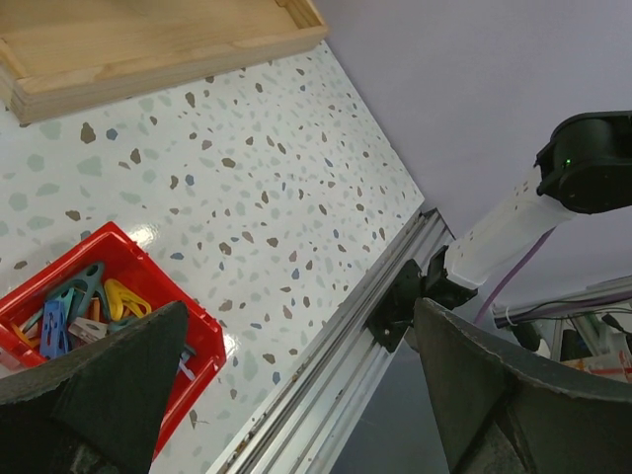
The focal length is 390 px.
How far off is the point at (272, 89) from whoever took this picture? Use m. No need to be exact.
0.66 metres

Work out whether the point at (439, 216) or the point at (113, 197) is the more distant one.
the point at (439, 216)

What's the distance from my viewpoint to the point at (376, 137)? Use m. No need to be exact.
0.84 metres

Depth reading at the point at (330, 397)? Use m. No need to be exact.
0.52 metres

Camera-to-point at (135, 406) range? Use m. No need to be exact.
0.10 metres

Give me the range from the camera to the point at (259, 228). Use m. No need to be exact.
0.54 metres

